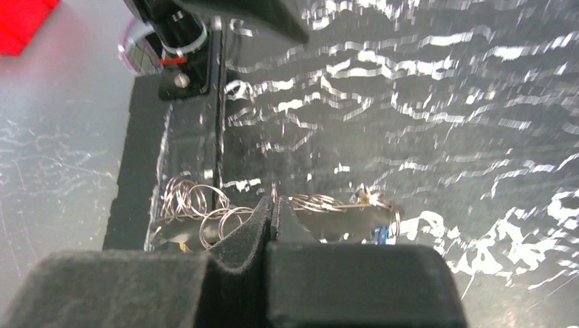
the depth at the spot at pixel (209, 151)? approximately 349 millimeters
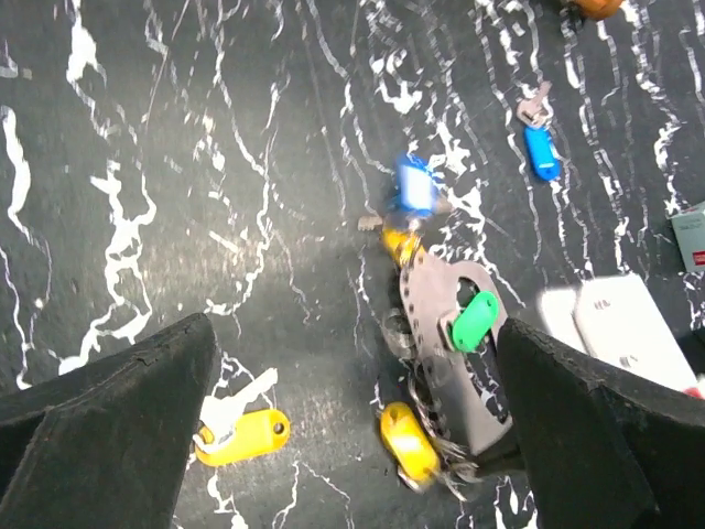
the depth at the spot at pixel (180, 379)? approximately 124 millimeters
